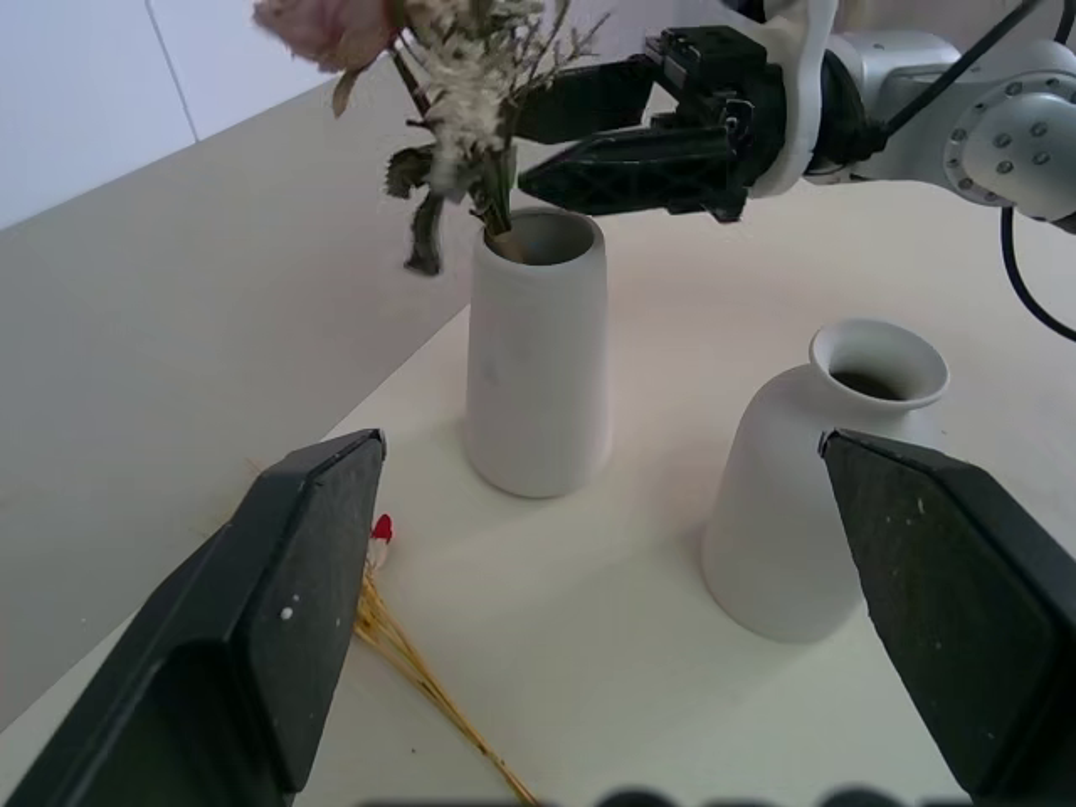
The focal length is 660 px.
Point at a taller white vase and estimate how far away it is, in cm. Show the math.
Pixel: (540, 424)
Endpoints: (469, 353), (607, 353)
Apparent span = 607 − 469 = 138 px
Actual span ≈ 6.5 cm
Distance = focal length × actual span / apparent span = 660 × 6.5 / 138 = 31.1 cm
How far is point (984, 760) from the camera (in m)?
0.07
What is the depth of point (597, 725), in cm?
27.4
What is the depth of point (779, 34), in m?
0.24
